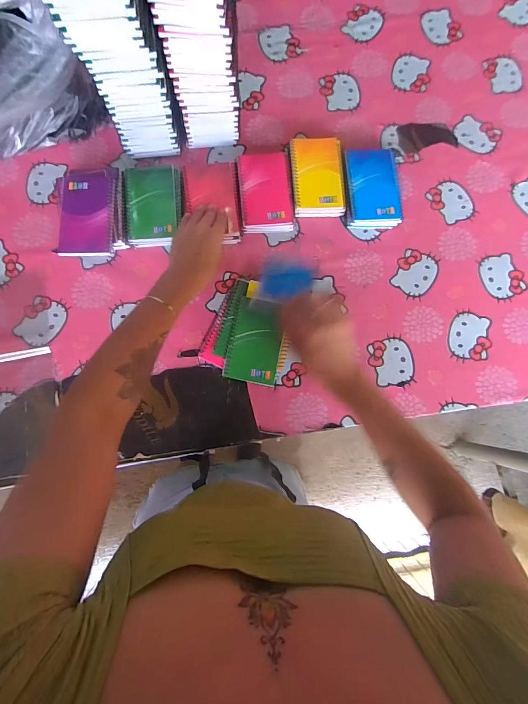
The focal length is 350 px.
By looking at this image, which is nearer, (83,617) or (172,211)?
(83,617)

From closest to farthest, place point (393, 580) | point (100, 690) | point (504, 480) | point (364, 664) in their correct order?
point (100, 690) < point (364, 664) < point (393, 580) < point (504, 480)

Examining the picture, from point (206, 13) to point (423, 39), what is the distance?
0.514 m

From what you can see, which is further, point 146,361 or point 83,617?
point 146,361

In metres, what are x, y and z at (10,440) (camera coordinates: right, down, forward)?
(-0.401, 0.139, 0.547)

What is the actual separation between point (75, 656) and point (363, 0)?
104.7 centimetres

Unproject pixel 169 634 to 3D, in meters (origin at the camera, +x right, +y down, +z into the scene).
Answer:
(-0.054, 0.161, 0.203)

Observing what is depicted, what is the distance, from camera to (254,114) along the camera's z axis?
0.641 m

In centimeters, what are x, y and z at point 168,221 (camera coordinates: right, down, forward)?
(-16.0, -22.0, 57.7)

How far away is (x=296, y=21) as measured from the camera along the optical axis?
2.214 feet

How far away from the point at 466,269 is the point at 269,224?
357 millimetres

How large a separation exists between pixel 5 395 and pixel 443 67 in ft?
3.257

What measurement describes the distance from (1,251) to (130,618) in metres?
0.625

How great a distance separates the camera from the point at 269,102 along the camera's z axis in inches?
25.46

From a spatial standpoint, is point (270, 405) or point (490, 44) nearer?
point (270, 405)

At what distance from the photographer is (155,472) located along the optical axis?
56.85 inches

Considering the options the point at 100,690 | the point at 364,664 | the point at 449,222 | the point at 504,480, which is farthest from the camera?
the point at 504,480

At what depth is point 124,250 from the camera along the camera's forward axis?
59.6 centimetres

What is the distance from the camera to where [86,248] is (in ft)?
1.780

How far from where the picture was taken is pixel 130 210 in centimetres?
56.6

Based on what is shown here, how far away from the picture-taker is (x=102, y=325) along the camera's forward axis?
1.886 ft

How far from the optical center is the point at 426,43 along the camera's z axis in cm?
68.1

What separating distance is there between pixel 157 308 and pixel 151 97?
318 millimetres
